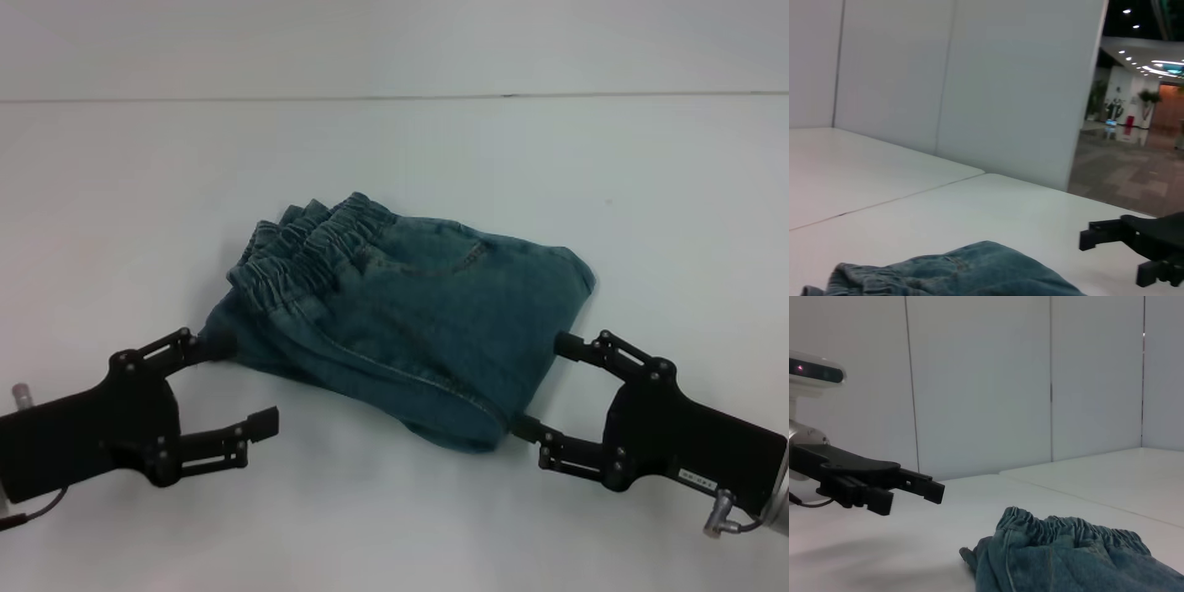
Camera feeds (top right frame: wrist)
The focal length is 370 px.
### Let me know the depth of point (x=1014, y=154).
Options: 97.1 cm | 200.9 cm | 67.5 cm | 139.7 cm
97.1 cm

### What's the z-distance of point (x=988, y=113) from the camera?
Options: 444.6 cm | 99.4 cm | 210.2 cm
99.4 cm

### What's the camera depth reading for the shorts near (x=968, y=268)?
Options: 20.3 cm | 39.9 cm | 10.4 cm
39.9 cm

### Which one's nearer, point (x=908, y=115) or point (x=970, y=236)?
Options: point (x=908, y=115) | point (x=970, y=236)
point (x=970, y=236)

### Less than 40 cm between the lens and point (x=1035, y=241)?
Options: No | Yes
No

